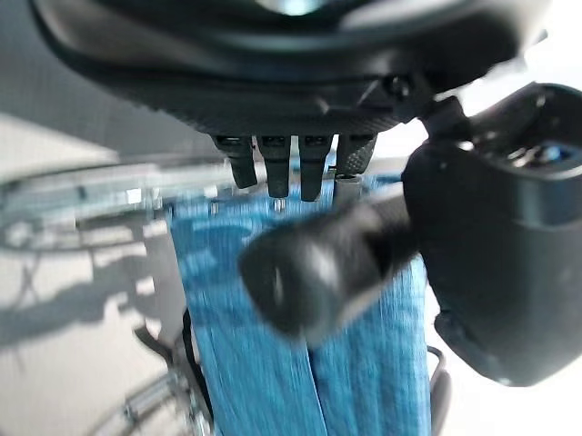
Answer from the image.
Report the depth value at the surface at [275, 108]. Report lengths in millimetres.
About 62 millimetres
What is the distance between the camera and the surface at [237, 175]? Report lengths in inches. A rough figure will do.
About 6 inches
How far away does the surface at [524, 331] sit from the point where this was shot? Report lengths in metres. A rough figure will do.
About 0.06 metres
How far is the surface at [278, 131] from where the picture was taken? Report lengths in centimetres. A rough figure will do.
About 8 centimetres
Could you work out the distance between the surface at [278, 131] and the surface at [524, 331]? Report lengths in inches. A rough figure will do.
About 3 inches
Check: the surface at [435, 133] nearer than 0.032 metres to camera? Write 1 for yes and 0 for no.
0
